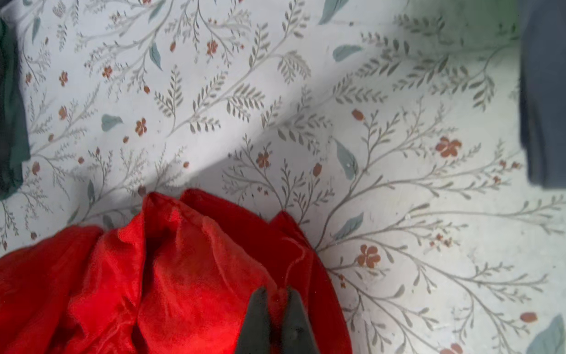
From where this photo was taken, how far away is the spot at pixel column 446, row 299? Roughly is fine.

approximately 21cm

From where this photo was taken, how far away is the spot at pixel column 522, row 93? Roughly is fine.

approximately 11cm

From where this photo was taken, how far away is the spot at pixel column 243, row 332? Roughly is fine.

approximately 8cm

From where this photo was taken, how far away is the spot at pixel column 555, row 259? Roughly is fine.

approximately 19cm

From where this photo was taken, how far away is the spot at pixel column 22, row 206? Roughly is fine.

approximately 38cm

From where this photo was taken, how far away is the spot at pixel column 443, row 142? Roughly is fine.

approximately 21cm

